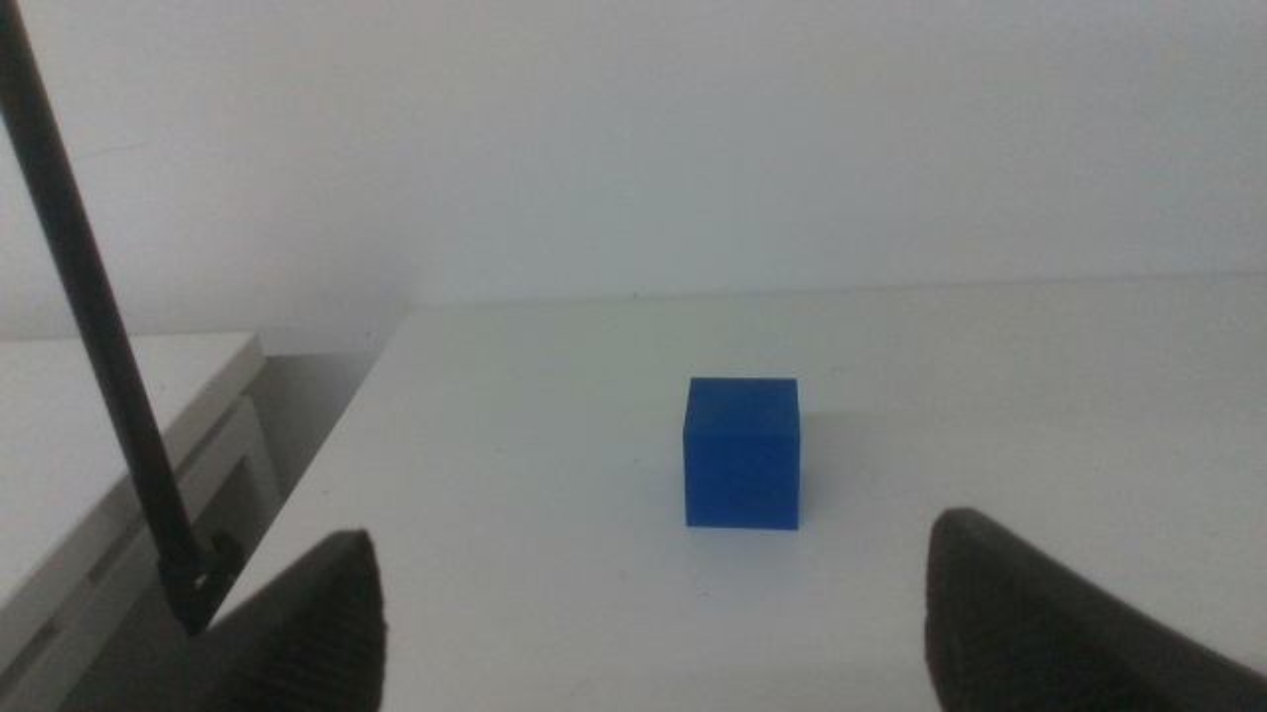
**3.6 centimetres of clearance, enough for the blue cube?**
no

